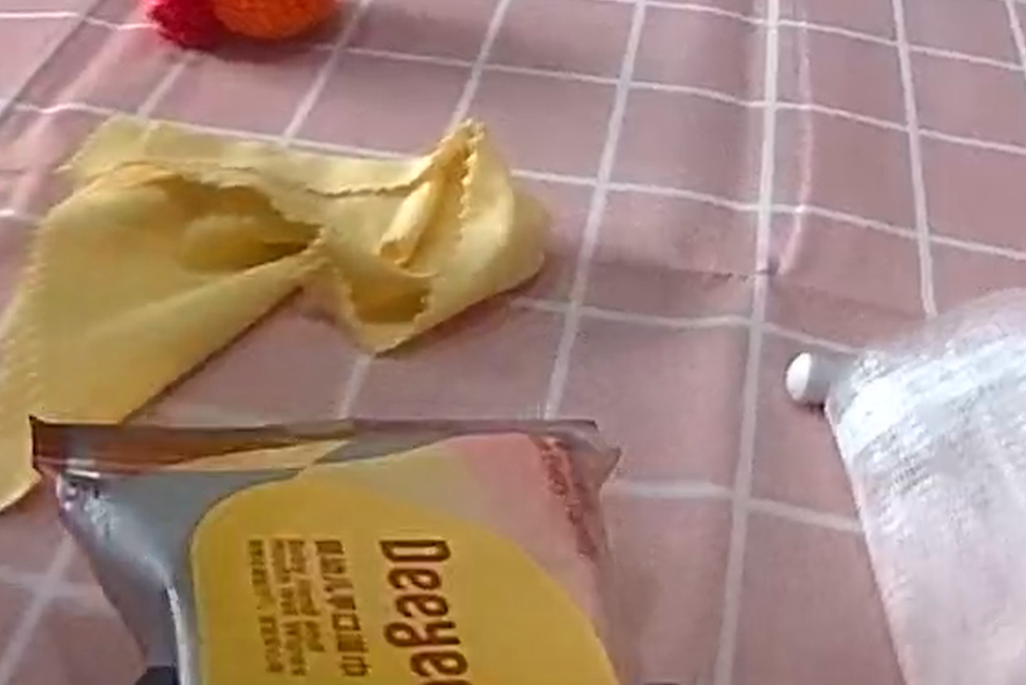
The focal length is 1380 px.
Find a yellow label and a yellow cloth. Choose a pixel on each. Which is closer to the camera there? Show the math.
Yellow label: pixel (404, 684), depth ~ 14.1 cm
Yellow cloth: pixel (180, 235), depth ~ 28.7 cm
Comparison: 14.1 < 28.7
Closer: yellow label
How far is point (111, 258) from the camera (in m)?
0.28
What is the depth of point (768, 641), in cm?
22.3
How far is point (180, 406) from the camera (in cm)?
26.4
